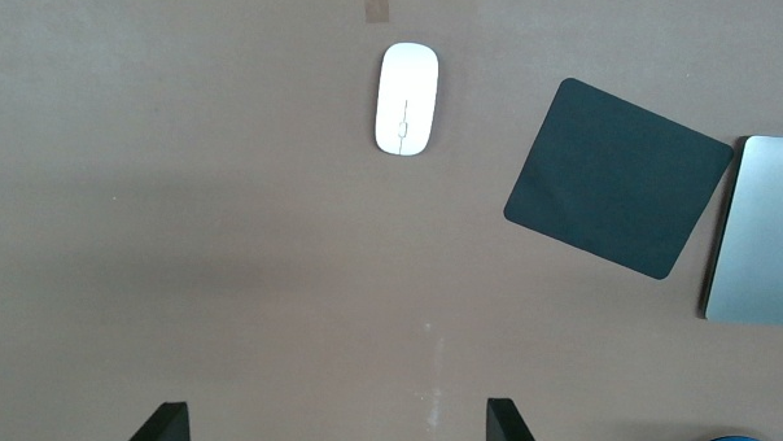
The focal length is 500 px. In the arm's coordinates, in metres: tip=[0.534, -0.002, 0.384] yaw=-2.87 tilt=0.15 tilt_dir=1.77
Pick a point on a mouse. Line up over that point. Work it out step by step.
Mouse: pixel (407, 97)
Going straight down, the gripper lands at: (366, 192)
Gap right in the image ≈ 0.045 m
Gap up in the image ≈ 0.099 m
Image right, in the arm's axes = (cos(yaw), sin(yaw)) = (cos(-2.87), sin(-2.87)) = (-0.963, -0.268)
Image up, in the arm's axes = (-sin(yaw), cos(yaw)) = (0.268, -0.963)
Move = gap right × image right + gap up × image up = 0.045 × (-0.963, -0.268) + 0.099 × (0.268, -0.963) = (-0.017, -0.107) m
New position = tip + move = (0.534, -0.002) + (-0.017, -0.107) = (0.517, -0.109) m
Distance to move = √((-0.017)² + (-0.107)²) = 0.108 m
Lined up before the move (within 0.02 m)? 0.108 ≥ 0.02, so no
